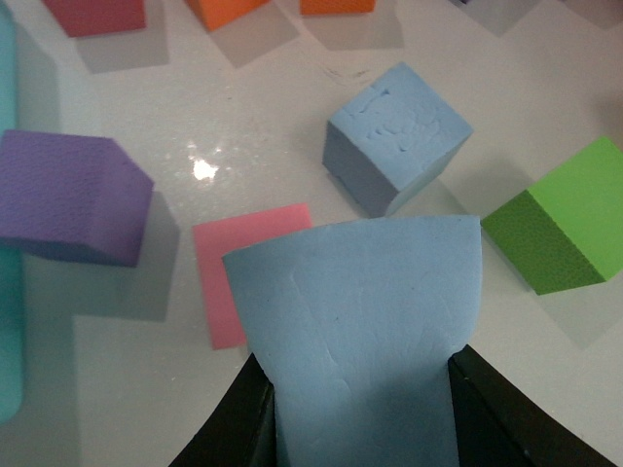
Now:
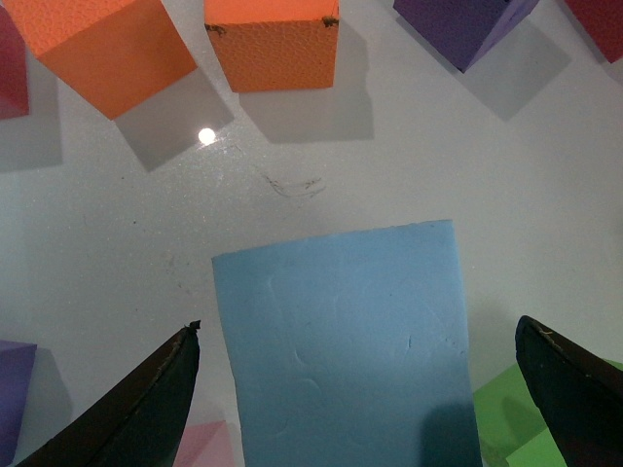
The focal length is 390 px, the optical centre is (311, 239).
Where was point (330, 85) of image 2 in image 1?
[370, 10]
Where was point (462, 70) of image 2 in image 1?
[465, 3]
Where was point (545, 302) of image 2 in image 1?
[541, 155]
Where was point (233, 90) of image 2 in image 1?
[300, 13]
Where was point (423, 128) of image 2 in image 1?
[440, 41]
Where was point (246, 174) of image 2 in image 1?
[311, 70]
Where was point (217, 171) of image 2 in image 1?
[288, 68]
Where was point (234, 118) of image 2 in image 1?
[299, 33]
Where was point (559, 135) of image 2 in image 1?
[539, 46]
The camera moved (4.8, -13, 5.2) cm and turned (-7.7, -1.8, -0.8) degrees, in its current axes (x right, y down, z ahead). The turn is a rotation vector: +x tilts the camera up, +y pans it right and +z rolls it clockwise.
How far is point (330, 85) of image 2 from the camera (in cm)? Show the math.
Same point in image 1: (370, 10)
Lens distortion: small
With the camera's turn undone = (370, 10) rotated by (7.7, 1.8, 0.8) degrees = (393, -68)
Disparity in y = -68 - 85 = -153 px
Pixels from centre = -68 - 239 = -307 px
Depth = (focal length × move down - pixels from centre × move ahead) / disparity = (390 × (-13) - (-307) × 5.2) / (-153) = (-5070 - (-1596.4)) / (-153) = -3473.6 / (-153) = 22.7 cm
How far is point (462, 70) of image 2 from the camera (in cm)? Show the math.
Same point in image 1: (465, 3)
Lens distortion: small
With the camera's turn undone = (465, 3) rotated by (7.7, 1.8, 0.8) degrees = (500, -77)
Disparity in y = -77 - 70 = -147 px
Pixels from centre = -77 - 239 = -316 px
Depth = (focal length × move down - pixels from centre × move ahead) / disparity = (390 × (-13) - (-316) × 5.2) / (-147) = (-5070 - (-1643.2)) / (-147) = -3426.8 / (-147) = 23.3 cm
